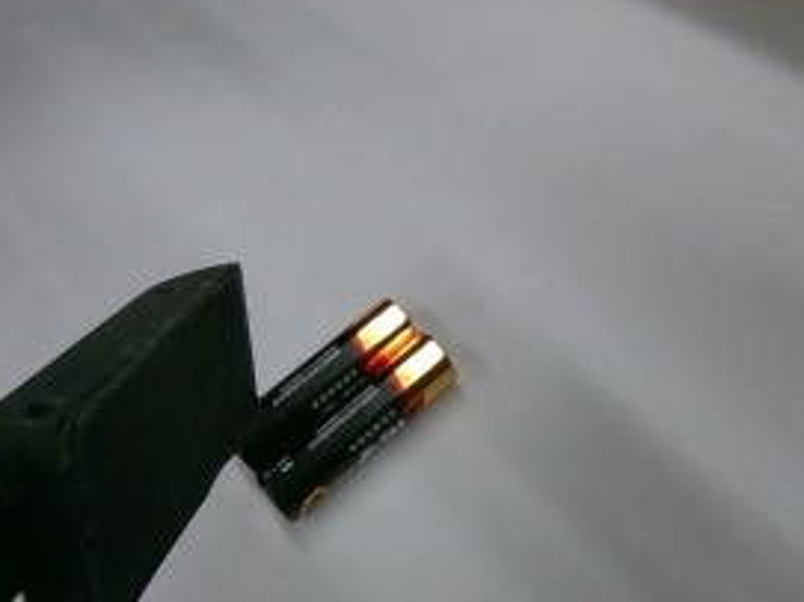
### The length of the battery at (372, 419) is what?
About 0.050m.

